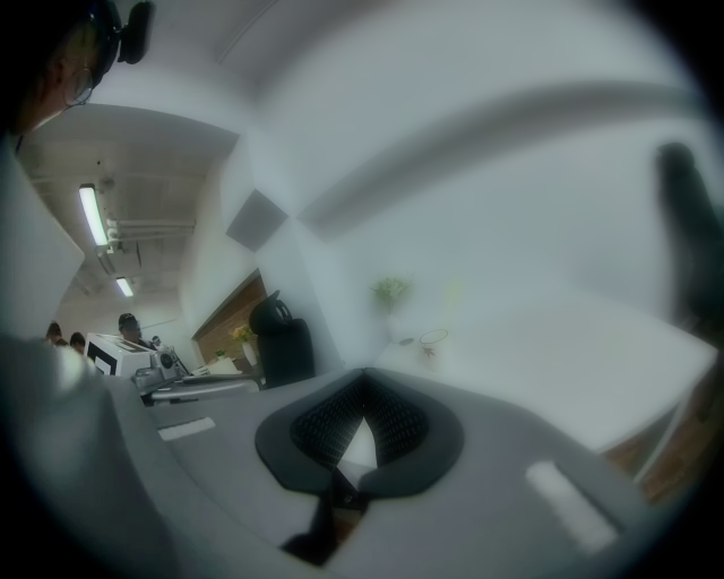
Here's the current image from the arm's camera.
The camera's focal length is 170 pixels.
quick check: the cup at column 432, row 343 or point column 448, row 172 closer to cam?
cup at column 432, row 343
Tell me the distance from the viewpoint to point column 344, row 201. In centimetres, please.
80.9
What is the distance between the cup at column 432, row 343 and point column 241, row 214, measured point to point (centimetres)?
99.2
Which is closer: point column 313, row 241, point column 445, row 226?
point column 445, row 226
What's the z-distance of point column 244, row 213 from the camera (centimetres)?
72.0
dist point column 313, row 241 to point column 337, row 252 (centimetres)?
13.5
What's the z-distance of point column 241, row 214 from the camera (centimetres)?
72.3
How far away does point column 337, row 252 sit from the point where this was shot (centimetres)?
87.8
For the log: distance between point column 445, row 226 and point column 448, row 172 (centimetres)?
22.8
